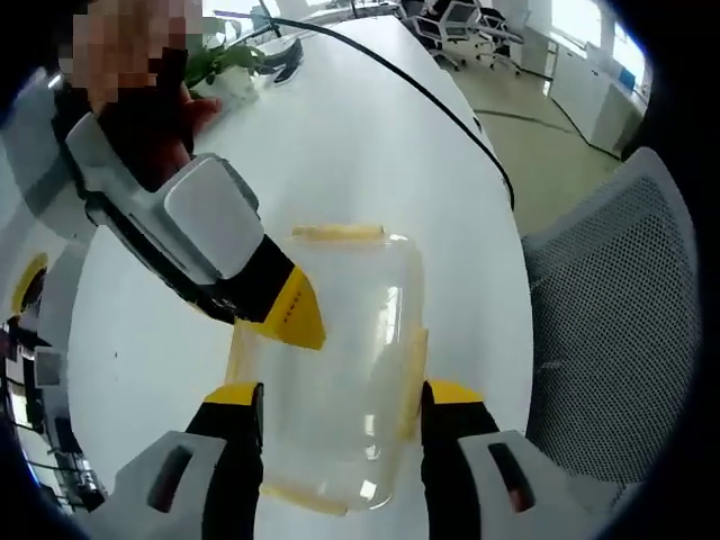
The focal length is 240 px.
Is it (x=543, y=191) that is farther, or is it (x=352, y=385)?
(x=543, y=191)

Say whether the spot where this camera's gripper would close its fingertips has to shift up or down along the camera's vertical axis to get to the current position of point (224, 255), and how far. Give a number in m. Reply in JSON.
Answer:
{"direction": "up", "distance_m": 0.055}

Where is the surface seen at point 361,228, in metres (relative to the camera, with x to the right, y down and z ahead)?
(0.008, -0.042, 0.233)

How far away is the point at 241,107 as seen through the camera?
0.432 metres

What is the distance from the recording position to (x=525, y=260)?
0.198m

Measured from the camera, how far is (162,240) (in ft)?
0.139

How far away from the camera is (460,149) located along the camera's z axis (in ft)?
0.819

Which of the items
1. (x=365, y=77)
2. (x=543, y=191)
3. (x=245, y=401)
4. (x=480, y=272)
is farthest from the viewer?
(x=543, y=191)

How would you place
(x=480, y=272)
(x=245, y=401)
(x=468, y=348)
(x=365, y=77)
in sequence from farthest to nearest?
(x=365, y=77)
(x=480, y=272)
(x=468, y=348)
(x=245, y=401)

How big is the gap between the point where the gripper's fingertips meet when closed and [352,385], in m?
0.072

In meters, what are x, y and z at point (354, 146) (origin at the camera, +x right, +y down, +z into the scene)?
(0.001, -0.163, 0.281)

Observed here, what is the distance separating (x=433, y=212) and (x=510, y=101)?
2.254 m

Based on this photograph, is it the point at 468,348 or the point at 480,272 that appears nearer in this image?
the point at 468,348

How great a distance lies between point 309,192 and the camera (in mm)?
265

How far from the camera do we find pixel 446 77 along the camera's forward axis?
33.0cm

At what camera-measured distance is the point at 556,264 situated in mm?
166

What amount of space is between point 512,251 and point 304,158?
27.6 cm

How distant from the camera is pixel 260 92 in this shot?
445 mm

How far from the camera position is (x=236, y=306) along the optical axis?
0.212 feet

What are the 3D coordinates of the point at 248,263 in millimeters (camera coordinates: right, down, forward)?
(-30, -2, 64)

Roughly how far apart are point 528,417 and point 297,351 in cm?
22.1

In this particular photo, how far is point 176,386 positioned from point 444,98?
1.888ft

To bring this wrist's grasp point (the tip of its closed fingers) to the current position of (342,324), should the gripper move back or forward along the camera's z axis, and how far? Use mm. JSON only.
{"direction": "forward", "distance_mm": 78}

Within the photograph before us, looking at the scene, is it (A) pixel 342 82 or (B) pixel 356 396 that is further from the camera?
(A) pixel 342 82

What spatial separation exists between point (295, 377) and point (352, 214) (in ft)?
0.551

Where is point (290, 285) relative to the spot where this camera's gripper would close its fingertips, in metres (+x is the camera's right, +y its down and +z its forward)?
(-0.019, -0.046, -0.046)

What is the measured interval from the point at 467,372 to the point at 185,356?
0.991ft
